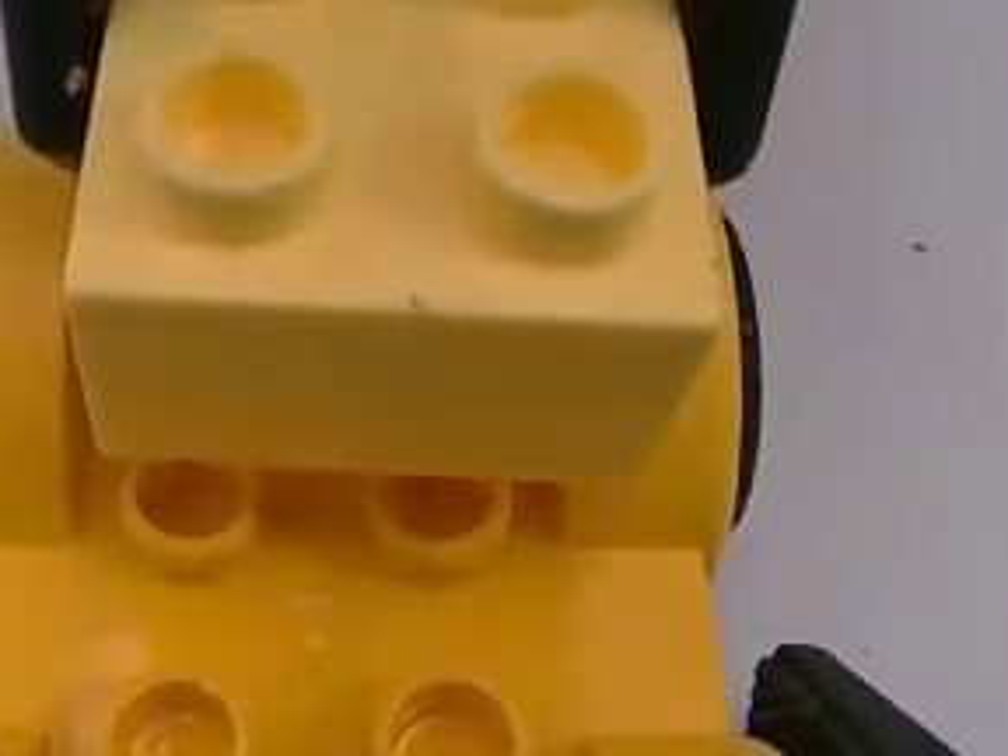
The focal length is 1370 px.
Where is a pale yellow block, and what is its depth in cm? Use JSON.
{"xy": [400, 344], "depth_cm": 6.9}
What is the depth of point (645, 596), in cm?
8.9
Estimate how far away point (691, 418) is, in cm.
8.9
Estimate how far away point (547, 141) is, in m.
0.07
